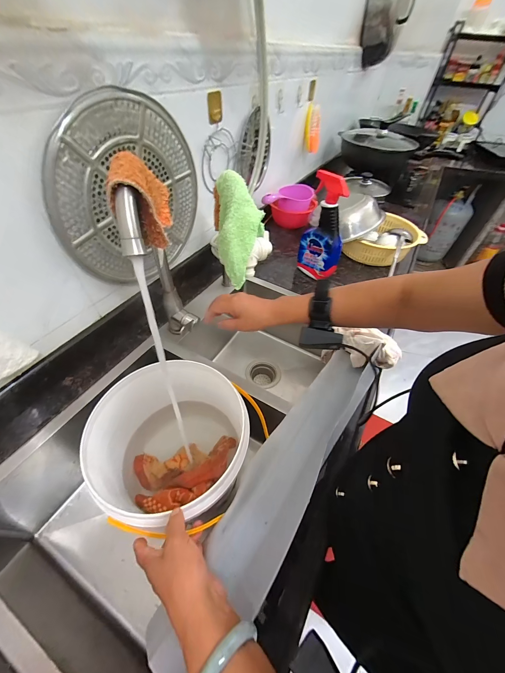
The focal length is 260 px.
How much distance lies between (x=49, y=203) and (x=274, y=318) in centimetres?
39.0

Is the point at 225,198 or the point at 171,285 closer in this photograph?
the point at 225,198

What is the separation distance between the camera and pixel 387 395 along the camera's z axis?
154.4cm

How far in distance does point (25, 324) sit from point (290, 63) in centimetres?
107.3

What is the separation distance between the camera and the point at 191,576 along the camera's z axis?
0.252 m

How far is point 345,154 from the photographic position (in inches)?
53.36

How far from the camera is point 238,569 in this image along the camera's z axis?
1.063 ft

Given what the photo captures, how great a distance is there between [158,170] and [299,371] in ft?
2.156

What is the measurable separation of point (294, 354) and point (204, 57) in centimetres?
75.4

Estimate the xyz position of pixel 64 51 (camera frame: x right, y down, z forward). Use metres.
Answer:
(-0.252, -0.382, 0.359)

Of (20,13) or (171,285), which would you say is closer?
(20,13)

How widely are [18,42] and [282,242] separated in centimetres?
73.6

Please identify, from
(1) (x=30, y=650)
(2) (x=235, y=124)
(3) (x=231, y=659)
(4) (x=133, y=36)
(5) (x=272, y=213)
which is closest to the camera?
(3) (x=231, y=659)

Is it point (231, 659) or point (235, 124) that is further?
point (235, 124)

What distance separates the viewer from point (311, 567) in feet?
1.118

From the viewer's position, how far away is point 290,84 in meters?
0.894

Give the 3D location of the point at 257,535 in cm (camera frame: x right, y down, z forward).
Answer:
(0.7, 28.3, 35.6)

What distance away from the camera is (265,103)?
2.599ft

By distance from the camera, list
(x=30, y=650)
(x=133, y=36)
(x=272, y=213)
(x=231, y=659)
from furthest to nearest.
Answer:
(x=272, y=213) → (x=133, y=36) → (x=30, y=650) → (x=231, y=659)

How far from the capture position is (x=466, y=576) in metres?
0.137

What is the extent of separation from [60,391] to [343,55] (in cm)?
185.3

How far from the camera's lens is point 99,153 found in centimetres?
43.0

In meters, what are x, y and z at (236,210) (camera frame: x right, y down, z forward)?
(-0.027, -0.229, 0.475)
